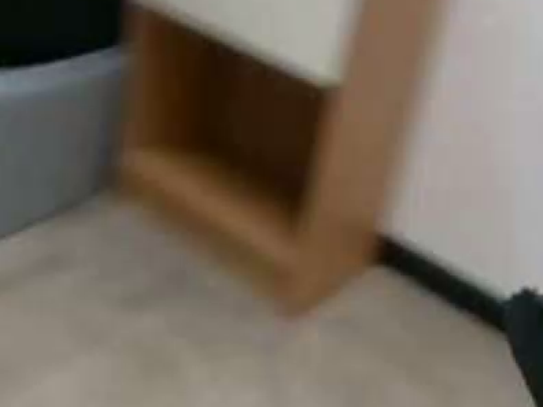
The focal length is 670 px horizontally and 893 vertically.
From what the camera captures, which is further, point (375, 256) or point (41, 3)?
point (375, 256)

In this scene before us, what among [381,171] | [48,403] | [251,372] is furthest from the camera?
[381,171]

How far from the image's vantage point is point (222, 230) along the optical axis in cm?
108.4

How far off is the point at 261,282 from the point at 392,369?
221 mm

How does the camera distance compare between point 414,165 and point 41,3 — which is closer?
point 41,3

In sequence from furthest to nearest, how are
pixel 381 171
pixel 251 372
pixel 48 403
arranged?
pixel 381 171
pixel 251 372
pixel 48 403

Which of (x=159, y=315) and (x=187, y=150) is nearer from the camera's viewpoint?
(x=159, y=315)

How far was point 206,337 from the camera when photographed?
920 millimetres

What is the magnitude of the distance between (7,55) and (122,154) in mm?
268

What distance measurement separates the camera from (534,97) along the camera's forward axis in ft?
3.740

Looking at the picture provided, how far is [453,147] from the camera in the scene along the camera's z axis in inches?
47.55

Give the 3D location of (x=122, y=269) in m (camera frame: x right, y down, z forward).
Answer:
(-0.229, 0.075, 1.000)

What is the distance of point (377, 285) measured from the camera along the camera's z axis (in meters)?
1.208

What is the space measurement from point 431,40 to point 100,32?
0.551 metres

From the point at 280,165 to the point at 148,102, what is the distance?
28.6cm

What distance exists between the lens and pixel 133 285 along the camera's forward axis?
973 millimetres

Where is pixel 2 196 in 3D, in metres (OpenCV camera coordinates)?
(-0.393, -0.009, 0.939)

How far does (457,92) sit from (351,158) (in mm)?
257

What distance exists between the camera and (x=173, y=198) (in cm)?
113.2

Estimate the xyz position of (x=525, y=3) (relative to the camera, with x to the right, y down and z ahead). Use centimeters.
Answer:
(39.2, -23.0, 113.6)

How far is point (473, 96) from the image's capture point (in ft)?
3.895

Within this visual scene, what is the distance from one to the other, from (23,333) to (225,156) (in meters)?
0.588

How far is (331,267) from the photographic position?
110.0 centimetres
